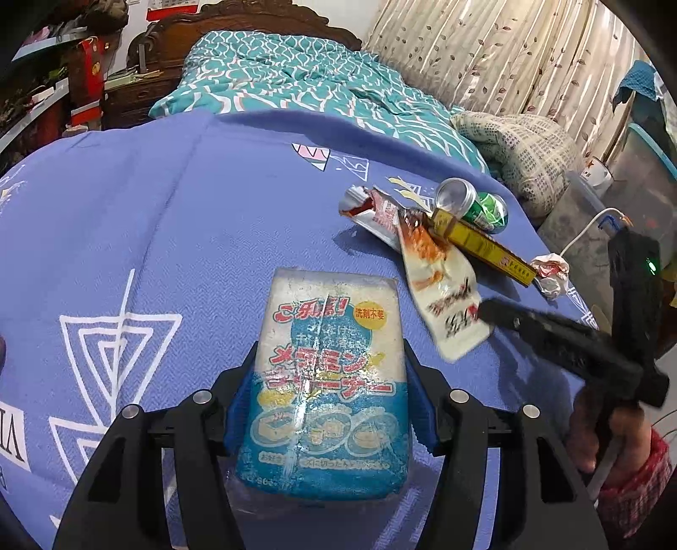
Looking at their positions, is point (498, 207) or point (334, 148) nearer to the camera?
point (498, 207)

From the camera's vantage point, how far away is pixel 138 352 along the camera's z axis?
0.104 m

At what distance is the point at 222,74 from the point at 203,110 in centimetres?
43.0

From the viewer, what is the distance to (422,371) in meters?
0.091

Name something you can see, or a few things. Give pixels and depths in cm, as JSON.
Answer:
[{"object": "table", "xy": [169, 220], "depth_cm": 16.7}, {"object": "pouch", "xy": [440, 288], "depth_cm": 18.9}]

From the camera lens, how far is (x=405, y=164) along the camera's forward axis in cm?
39.8

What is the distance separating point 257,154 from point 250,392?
0.281 meters

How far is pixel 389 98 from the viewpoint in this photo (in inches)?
33.66

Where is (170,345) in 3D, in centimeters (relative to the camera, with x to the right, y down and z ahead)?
(-8.4, 3.2, 11.4)

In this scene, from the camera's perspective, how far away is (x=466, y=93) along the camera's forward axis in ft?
3.625

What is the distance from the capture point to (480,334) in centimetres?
18.2

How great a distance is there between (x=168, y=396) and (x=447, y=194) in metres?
0.333

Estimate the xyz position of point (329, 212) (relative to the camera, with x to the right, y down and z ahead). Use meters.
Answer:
(-0.002, -0.066, 0.232)

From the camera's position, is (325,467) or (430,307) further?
(430,307)

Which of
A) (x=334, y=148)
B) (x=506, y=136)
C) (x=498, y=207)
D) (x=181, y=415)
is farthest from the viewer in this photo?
(x=506, y=136)

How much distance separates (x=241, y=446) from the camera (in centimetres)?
7.1

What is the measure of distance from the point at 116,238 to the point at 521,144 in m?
0.865

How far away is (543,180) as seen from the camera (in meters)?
0.506
